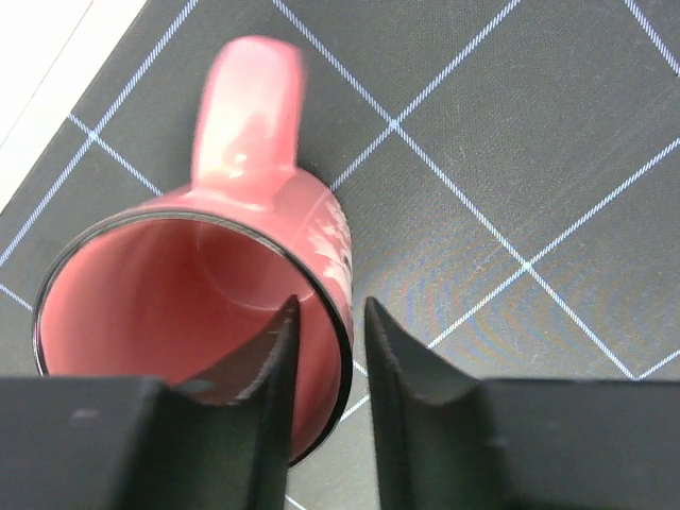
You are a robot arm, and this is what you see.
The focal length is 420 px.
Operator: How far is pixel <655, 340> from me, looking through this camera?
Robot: Roughly 23.4 cm.
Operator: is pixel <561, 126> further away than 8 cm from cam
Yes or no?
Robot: yes
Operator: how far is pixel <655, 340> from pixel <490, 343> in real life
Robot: Close to 9.3 cm.
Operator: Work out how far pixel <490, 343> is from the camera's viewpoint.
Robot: 23.7 cm or so.
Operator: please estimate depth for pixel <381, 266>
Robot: Estimated at 22.4 cm.
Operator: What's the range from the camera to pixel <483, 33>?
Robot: 18.7 cm from the camera.
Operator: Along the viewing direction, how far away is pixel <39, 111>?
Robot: It's about 20.3 cm away.
